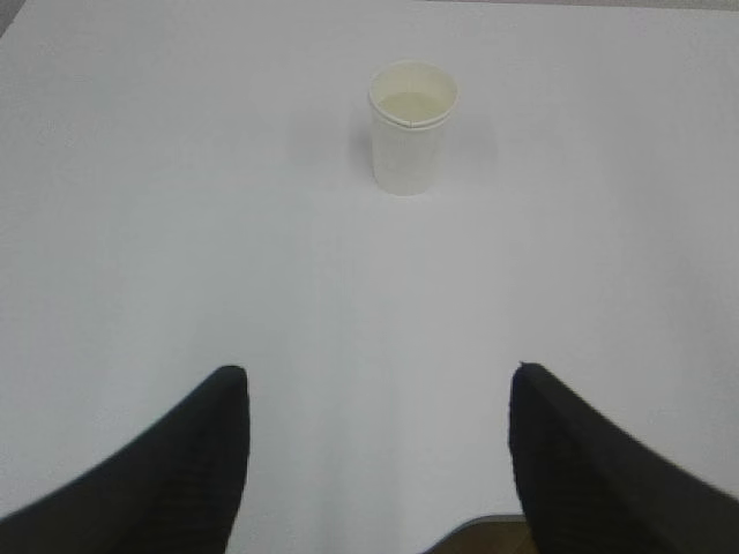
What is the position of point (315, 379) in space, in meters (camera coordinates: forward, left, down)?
(0.368, 0.035, 0.078)

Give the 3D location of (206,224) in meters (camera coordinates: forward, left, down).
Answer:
(0.442, 0.127, -0.026)

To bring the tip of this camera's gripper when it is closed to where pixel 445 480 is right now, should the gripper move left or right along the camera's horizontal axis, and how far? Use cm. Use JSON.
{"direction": "right", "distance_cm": 4.1}

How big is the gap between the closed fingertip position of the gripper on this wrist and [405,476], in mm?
233

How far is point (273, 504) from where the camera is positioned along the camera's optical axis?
321 mm

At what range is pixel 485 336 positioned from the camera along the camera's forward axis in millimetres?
393

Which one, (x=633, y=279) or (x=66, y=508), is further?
(x=633, y=279)

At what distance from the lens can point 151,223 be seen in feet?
1.445

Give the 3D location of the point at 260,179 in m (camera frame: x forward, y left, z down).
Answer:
(0.475, 0.091, -0.066)

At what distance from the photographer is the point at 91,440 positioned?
33.8 cm

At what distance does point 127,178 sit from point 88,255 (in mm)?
81

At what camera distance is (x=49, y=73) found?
549 mm

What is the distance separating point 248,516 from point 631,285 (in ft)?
1.011

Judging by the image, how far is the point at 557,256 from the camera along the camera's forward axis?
1.440ft

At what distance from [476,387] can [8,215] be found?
14.63 inches

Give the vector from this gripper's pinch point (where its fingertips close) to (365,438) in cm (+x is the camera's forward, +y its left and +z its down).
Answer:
(22.6, 0.5, 7.4)

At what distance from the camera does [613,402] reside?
36.7 centimetres

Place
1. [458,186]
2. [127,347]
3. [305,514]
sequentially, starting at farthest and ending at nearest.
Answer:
[458,186], [127,347], [305,514]

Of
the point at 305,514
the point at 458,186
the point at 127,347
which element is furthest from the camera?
the point at 458,186

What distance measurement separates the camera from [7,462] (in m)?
0.328

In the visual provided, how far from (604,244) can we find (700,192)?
115 millimetres

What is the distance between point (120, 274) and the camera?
0.410 meters

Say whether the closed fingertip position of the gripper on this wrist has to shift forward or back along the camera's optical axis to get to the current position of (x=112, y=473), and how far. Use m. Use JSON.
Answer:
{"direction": "back", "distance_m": 0.041}

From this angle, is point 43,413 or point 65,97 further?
point 65,97

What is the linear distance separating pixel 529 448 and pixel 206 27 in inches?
24.04

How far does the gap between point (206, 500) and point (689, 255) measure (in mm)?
448

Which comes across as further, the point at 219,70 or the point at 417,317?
the point at 219,70
